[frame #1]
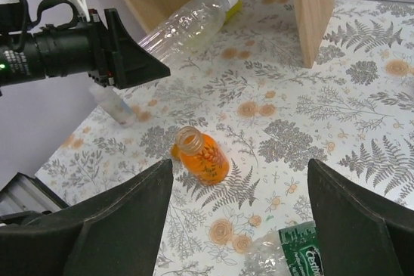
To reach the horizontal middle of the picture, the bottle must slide left.
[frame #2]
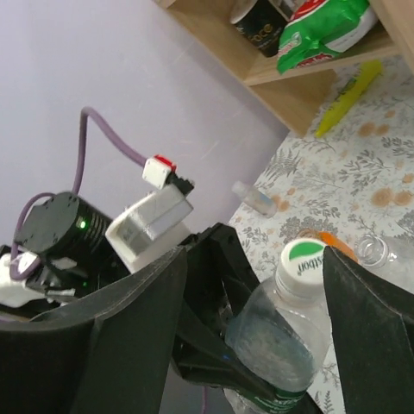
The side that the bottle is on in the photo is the right.
